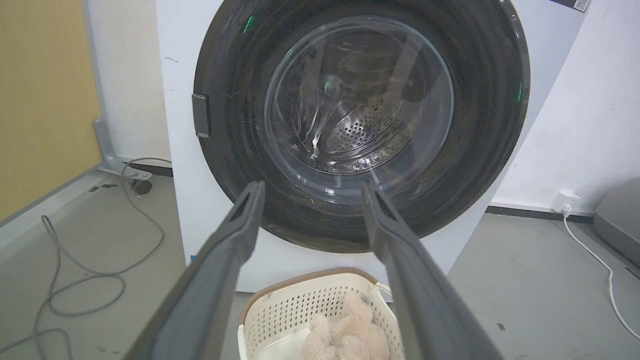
1. Point (589,274) is how far from the camera in inches?
34.7
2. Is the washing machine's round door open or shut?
Shut
3. From where the camera is, is the door located at (360,110) the more distant one compared to point (380,40)? (Y/N)
Y
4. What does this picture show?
A gripper's two dark fingers point towards a front-loading washing machine, with a basket holding something fluffy on the floor in front of it.
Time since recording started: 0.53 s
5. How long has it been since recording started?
0.53 s
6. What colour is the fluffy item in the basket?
Pale pinkish beige
7. Which has the lower depth value, point (280,107) or point (201,60)?
point (201,60)
8. How far does the camera sit from point (207,31) in inches?
12.4
